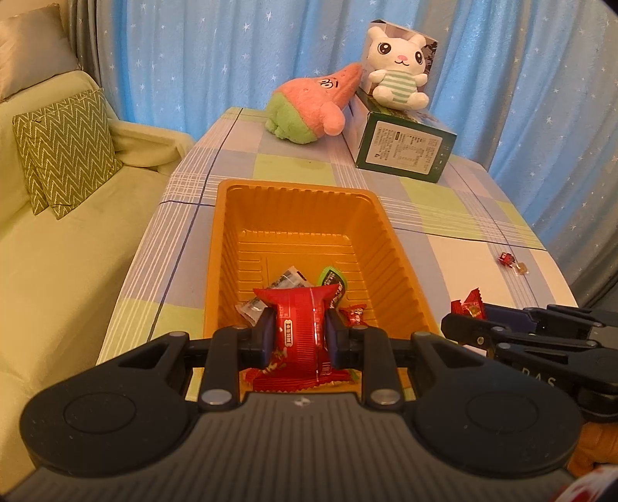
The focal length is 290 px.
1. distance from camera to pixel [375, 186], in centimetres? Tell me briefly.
It's 53.1 cm away.
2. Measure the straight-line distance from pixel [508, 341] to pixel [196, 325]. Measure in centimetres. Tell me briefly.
Somewhere around 27.7 cm.
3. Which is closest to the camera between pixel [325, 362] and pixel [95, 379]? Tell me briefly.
It's pixel [95, 379].
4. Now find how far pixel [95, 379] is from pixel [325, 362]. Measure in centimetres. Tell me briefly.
I'd say 9.8 cm.
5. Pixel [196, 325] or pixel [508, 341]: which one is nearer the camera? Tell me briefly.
That's pixel [508, 341].
